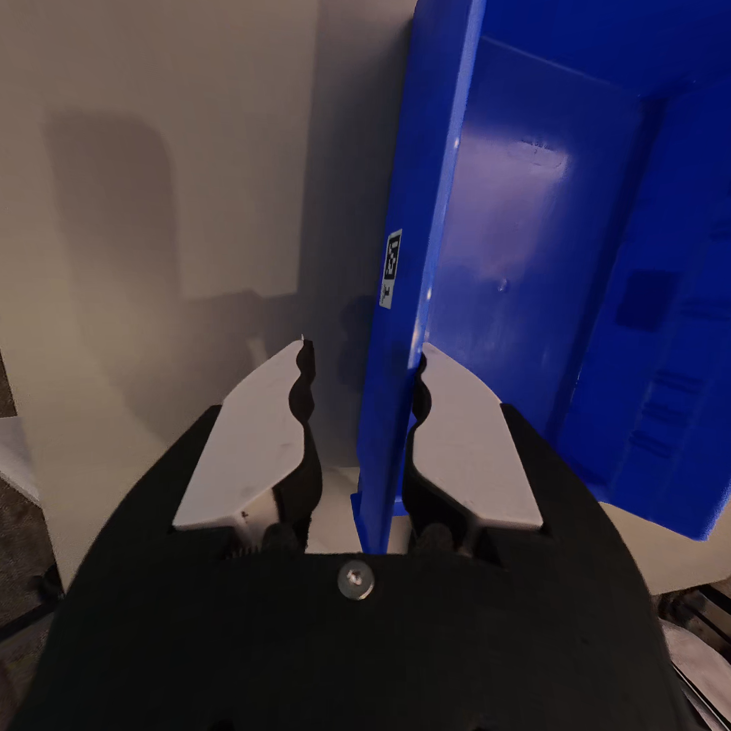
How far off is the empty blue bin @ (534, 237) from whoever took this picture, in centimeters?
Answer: 21.4 cm.
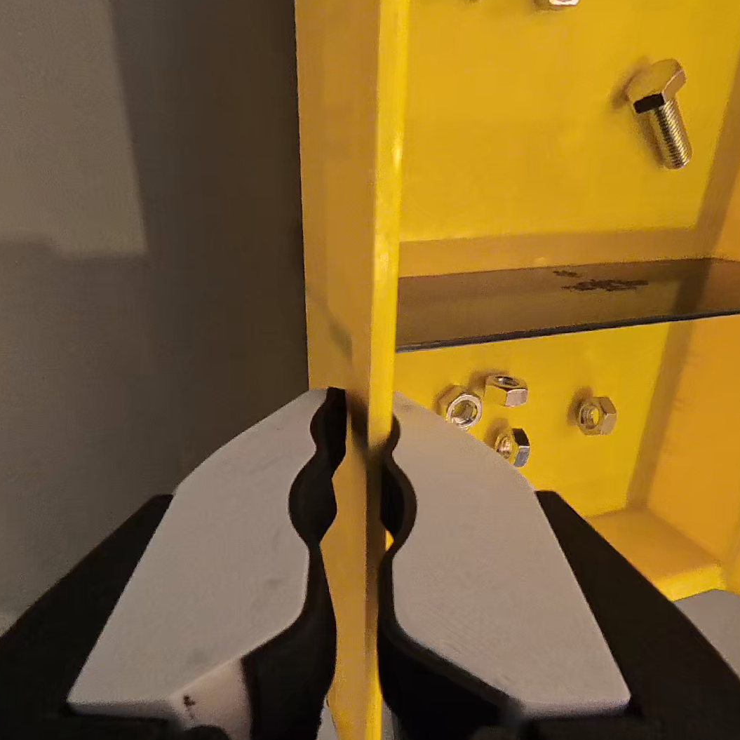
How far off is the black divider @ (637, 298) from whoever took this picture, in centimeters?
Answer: 18.8 cm.
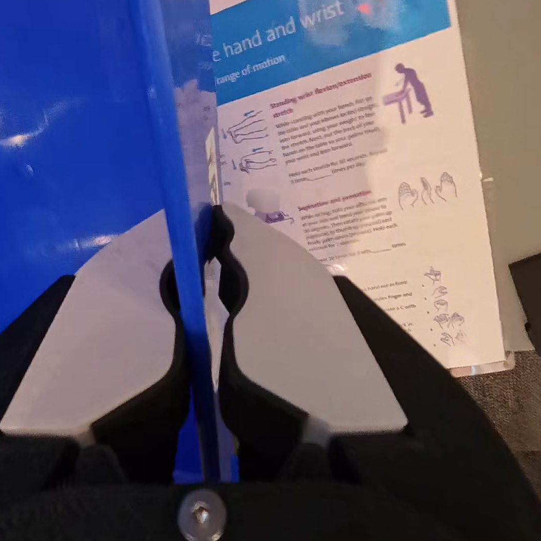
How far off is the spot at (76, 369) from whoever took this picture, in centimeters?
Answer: 7.1 cm.
